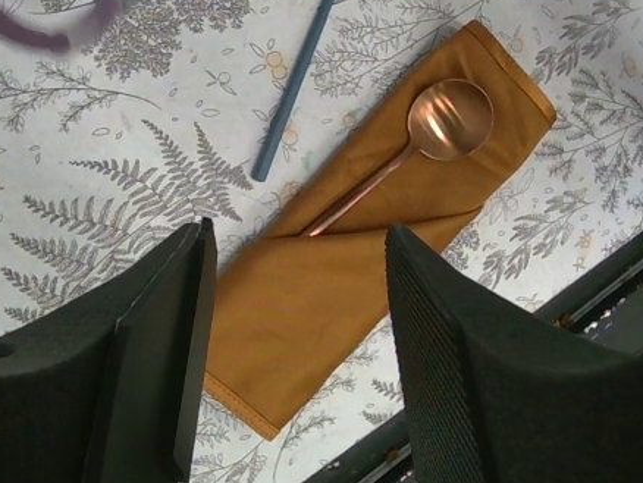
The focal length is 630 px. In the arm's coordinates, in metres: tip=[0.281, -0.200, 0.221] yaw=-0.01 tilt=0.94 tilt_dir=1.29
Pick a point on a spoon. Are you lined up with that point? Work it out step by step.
Spoon: at (451, 107)
Spot straight below the gripper: (167, 188)
Error right in the picture ≈ 0.163 m
Error up in the picture ≈ 0.049 m
Picture right, in the arm's axes = (cos(yaw), sin(yaw)) = (cos(-0.01), sin(-0.01)) = (1.000, -0.010)
Picture up, in the arm's axes = (-sin(yaw), cos(yaw)) = (0.010, 1.000)
Move = error right × picture right + error up × picture up = 0.163 × (1.000, -0.010) + 0.049 × (0.010, 1.000) = (0.163, 0.047) m
New position = tip + move = (0.281, -0.200) + (0.163, 0.047) = (0.444, -0.153) m
Length of the move = √(0.163² + 0.047²) = 0.170 m
Lined up (within 0.02 m)? 0.170 ≥ 0.02, so no
